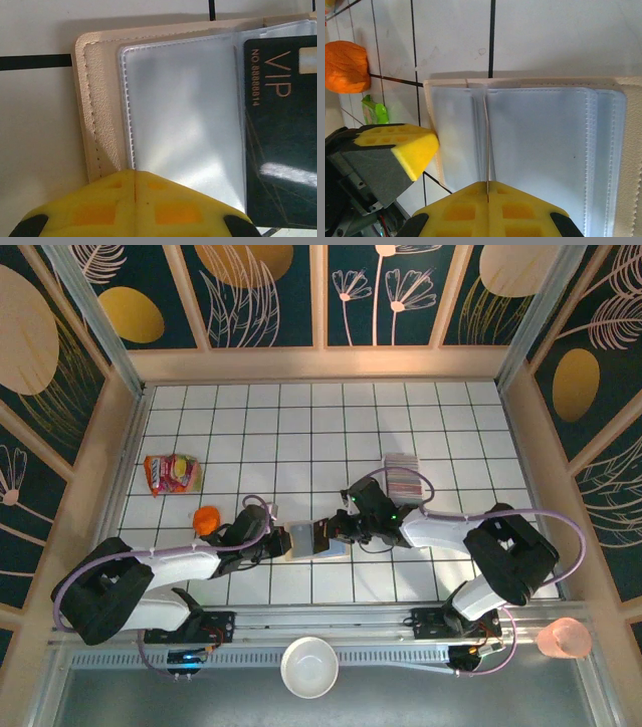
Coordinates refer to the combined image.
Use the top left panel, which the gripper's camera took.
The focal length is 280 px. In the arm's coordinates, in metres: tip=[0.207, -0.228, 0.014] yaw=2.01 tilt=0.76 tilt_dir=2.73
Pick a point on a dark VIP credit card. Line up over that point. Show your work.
Dark VIP credit card: pixel (299, 125)
Going straight down, the gripper lands at: (119, 179)
Offset right in the image ≈ 0.075 m
Offset up in the image ≈ 0.017 m
Image right, in the arm's axes = (cos(yaw), sin(yaw)) = (cos(2.01), sin(2.01)) = (-0.425, 0.905)
Image up, in the arm's axes = (-sin(yaw), cos(yaw)) = (-0.905, -0.425)
Move = offset right × image right + offset up × image up = 0.075 × (-0.425, 0.905) + 0.017 × (-0.905, -0.425) = (-0.047, 0.061) m
Target = tip + move = (0.207, -0.228) + (-0.047, 0.061) = (0.160, -0.167) m
Length of the move = √((-0.047)² + 0.061²) = 0.077 m
Lined up before the move (within 0.02 m)? 0.077 ≥ 0.02, so no
